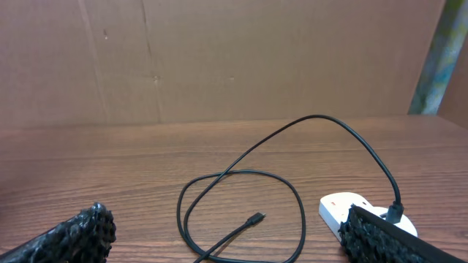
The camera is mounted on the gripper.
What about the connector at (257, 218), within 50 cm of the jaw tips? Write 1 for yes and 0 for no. 1
